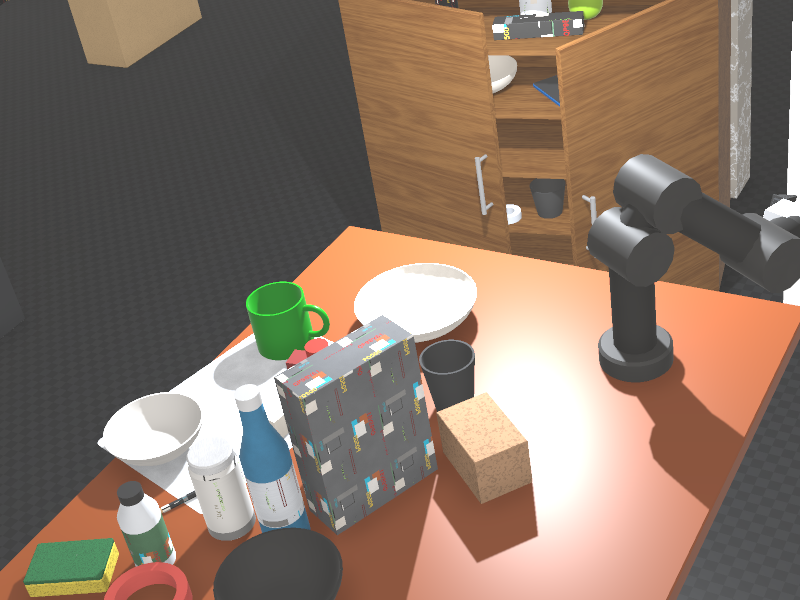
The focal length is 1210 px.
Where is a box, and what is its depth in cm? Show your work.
Position in the image: (358, 422)
Edges: (292, 443), (426, 406)
Size in pixels = sqrt((426 - 292)^2 + (443 - 406)^2) = 139 px
True size ≈ 17.5 cm
Depth = focal length * true size / size in pixels = 1210 * 17.5 / 139 = 152.3 cm
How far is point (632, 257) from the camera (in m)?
1.547
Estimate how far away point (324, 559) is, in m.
1.450
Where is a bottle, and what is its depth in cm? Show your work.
Position in the image: (268, 466)
Edges: (242, 467), (289, 453)
Size in pixels = sqrt((289 - 242)^2 + (467 - 453)^2) = 49 px
True size ≈ 5.8 cm
Depth = focal length * true size / size in pixels = 1210 * 5.8 / 49 = 143.2 cm
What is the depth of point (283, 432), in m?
1.684
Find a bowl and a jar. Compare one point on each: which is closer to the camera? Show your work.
Bowl: at (154, 428), depth ≈ 173.7 cm
Jar: at (220, 488), depth ≈ 148.0 cm
Comparison: 148.0 < 173.7
Answer: jar
